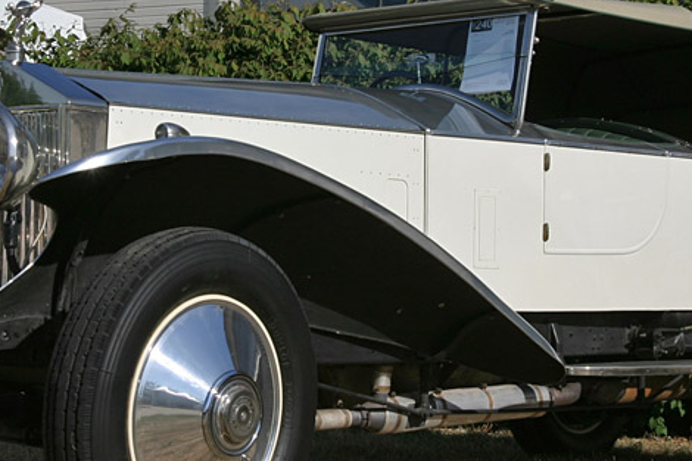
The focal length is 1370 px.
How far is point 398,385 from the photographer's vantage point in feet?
15.0

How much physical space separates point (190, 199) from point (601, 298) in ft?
5.57

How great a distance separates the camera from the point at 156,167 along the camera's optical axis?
3496 millimetres

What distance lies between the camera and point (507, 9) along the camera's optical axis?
4.87 metres

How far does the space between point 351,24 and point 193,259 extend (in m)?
2.25

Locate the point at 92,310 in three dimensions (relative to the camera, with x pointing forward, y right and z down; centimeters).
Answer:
(325, -60, 19)

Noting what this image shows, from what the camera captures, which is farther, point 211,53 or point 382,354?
point 211,53

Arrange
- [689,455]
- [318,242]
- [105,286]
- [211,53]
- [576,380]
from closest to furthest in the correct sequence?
[105,286] < [318,242] < [576,380] < [689,455] < [211,53]

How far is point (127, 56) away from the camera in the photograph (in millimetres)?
8164

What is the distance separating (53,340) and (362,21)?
7.20ft

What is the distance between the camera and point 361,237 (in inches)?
153

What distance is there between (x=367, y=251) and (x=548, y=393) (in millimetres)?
1079

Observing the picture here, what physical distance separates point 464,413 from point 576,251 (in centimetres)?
77

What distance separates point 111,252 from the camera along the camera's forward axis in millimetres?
3830

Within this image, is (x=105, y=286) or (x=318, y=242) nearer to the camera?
(x=105, y=286)

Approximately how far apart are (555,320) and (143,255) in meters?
1.88

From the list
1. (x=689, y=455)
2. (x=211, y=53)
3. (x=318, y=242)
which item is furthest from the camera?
(x=211, y=53)

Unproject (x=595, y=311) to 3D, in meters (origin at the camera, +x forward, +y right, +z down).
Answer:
(4.85, 0.88, 0.28)

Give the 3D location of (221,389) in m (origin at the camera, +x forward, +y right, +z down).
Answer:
(3.45, -0.31, 0.40)

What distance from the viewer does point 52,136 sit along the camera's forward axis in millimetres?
3719

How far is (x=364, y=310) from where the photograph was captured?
13.6 ft

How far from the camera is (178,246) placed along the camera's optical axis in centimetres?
341

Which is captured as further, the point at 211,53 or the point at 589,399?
the point at 211,53
